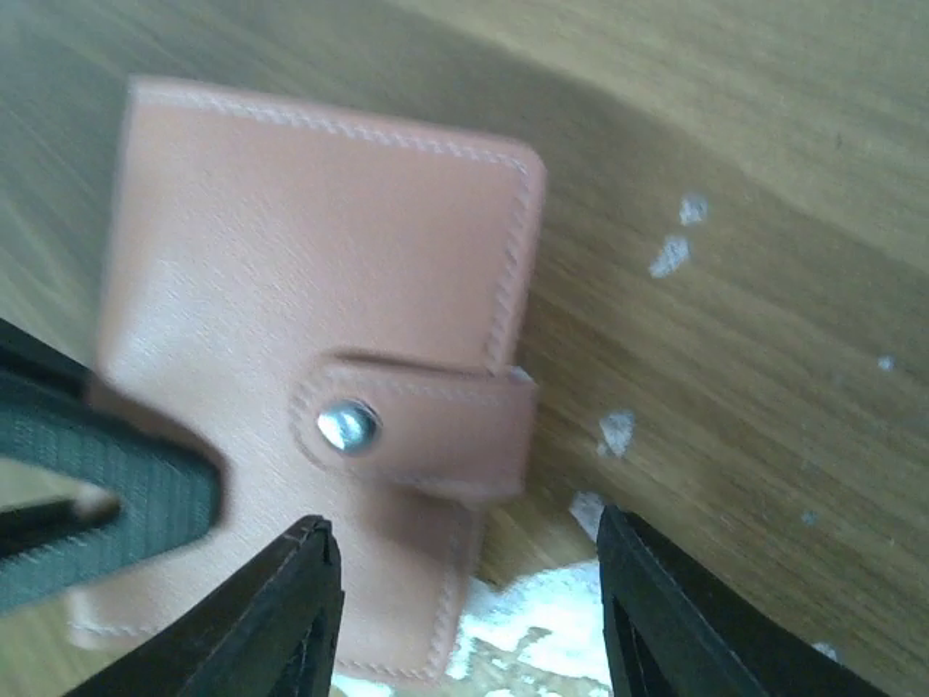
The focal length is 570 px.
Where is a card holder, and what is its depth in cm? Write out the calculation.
Pixel: (321, 265)
Endpoints: (96, 359), (532, 413)
Size in pixels = √((532 − 96)² + (413 − 359)²) = 439 px
True size ≈ 8.1 cm
Depth = focal length × true size ÷ size in pixels = 570 × 8.1 ÷ 439 = 10.5 cm
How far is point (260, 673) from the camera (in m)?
0.07
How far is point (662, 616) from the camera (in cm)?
7.1
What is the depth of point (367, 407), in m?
0.10
